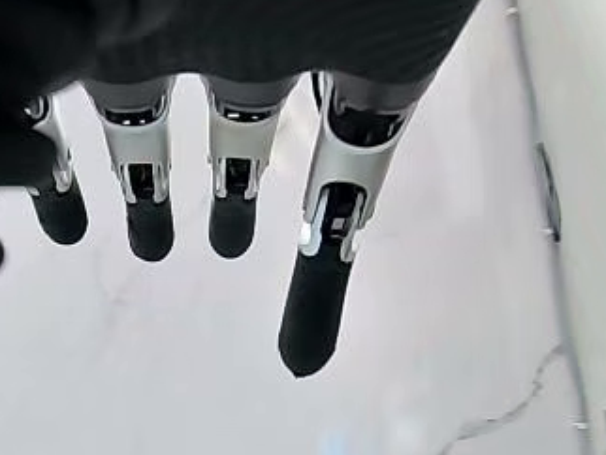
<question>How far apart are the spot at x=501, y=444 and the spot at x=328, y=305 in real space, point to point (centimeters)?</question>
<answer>65.1 centimeters</answer>
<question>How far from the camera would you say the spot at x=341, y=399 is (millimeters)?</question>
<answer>751 millimeters</answer>
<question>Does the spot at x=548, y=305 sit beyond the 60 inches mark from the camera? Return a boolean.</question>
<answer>False</answer>
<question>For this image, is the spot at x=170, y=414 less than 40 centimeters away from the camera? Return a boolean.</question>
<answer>False</answer>
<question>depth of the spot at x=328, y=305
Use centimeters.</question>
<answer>14.5 centimeters</answer>
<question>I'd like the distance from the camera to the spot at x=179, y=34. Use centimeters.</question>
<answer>7.6 centimeters</answer>
